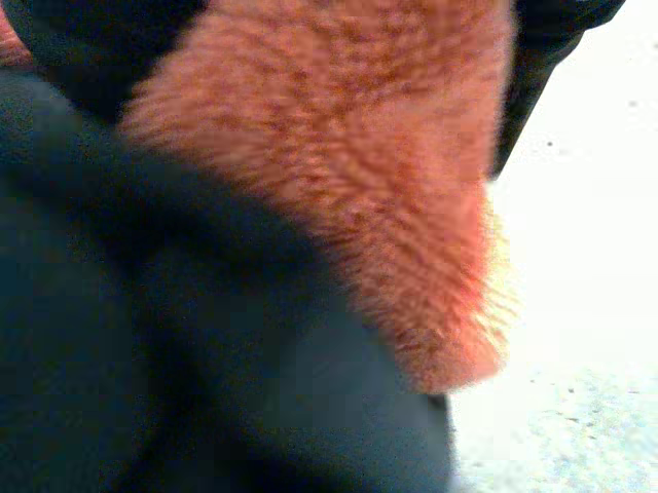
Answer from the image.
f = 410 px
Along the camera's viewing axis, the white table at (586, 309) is 517 mm out.
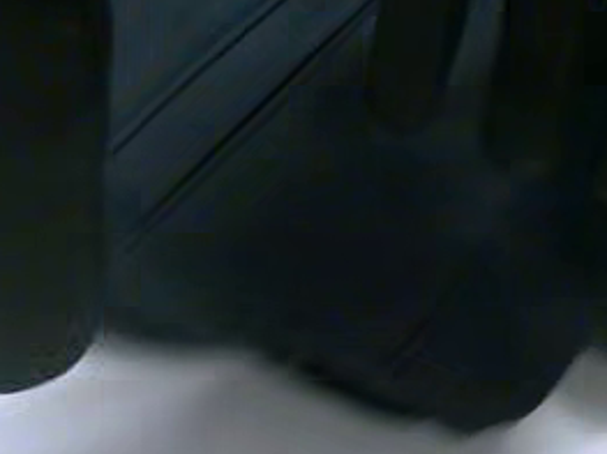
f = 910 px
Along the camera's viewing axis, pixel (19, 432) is 199 mm out.
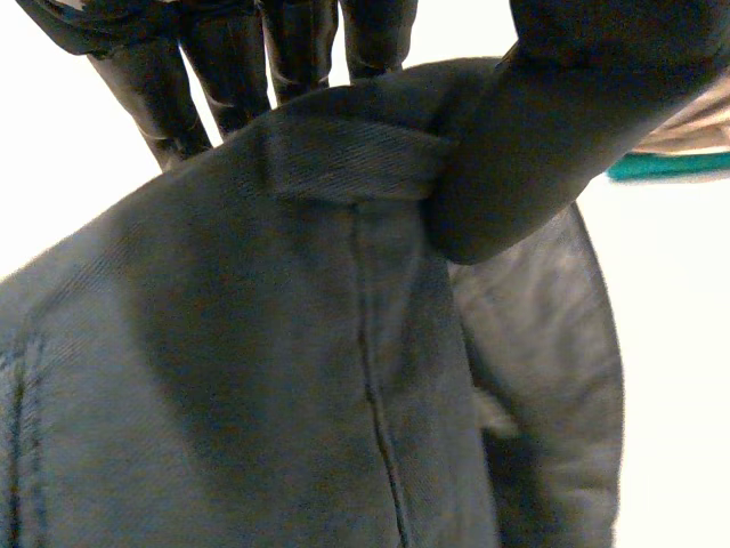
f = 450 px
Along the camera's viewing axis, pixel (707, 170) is 512 mm out.
